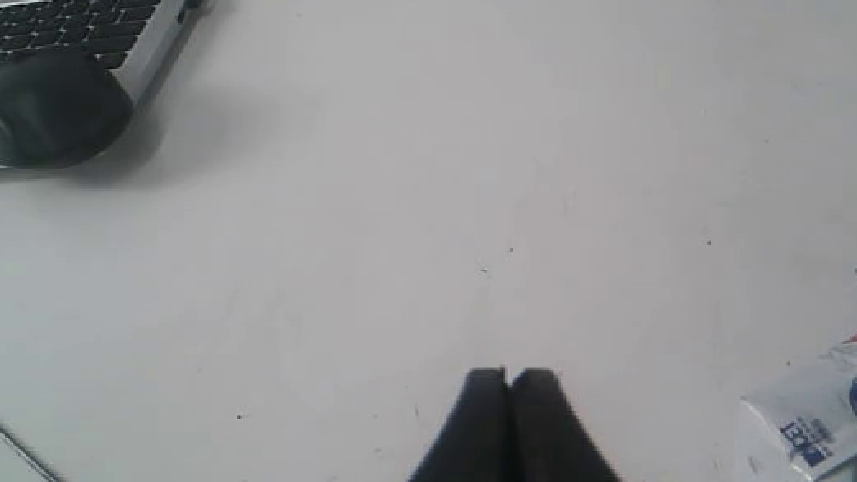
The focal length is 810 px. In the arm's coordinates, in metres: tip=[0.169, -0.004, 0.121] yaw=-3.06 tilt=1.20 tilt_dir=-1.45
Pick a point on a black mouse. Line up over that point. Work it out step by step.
Black mouse: pixel (56, 107)
Where the gripper would land: below the image
Offset right in the image ≈ -0.227 m
Offset up in the image ≈ 0.260 m
Image right, in the arm's axes = (cos(yaw), sin(yaw)) = (cos(-3.06), sin(-3.06)) = (-0.997, -0.082)
Image up, in the arm's axes = (-sin(yaw), cos(yaw)) = (0.082, -0.997)
Move = offset right × image right + offset up × image up = -0.227 × (-0.997, -0.082) + 0.260 × (0.082, -0.997) = (0.248, -0.241) m
Goal = tip + move = (0.169, -0.004) + (0.248, -0.241) = (0.417, -0.245) m
Length of the move = √(0.248² + (-0.241)²) = 0.346 m
Lined up to begin with (within 0.02 m)? 0.346 ≥ 0.02, so no
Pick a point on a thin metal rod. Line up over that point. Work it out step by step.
Thin metal rod: pixel (18, 449)
Where the gripper would land: below the image
Offset right in the image ≈ -0.185 m
Offset up in the image ≈ 0.091 m
Image right, in the arm's axes = (cos(yaw), sin(yaw)) = (cos(-3.06), sin(-3.06)) = (-0.997, -0.082)
Image up, in the arm's axes = (-sin(yaw), cos(yaw)) = (0.082, -0.997)
Move = offset right × image right + offset up × image up = -0.185 × (-0.997, -0.082) + 0.091 × (0.082, -0.997) = (0.192, -0.076) m
Goal = tip + move = (0.169, -0.004) + (0.192, -0.076) = (0.361, -0.080) m
Length of the move = √(0.192² + (-0.076)²) = 0.206 m
Lined up to begin with (within 0.02 m)? 0.206 ≥ 0.02, so no
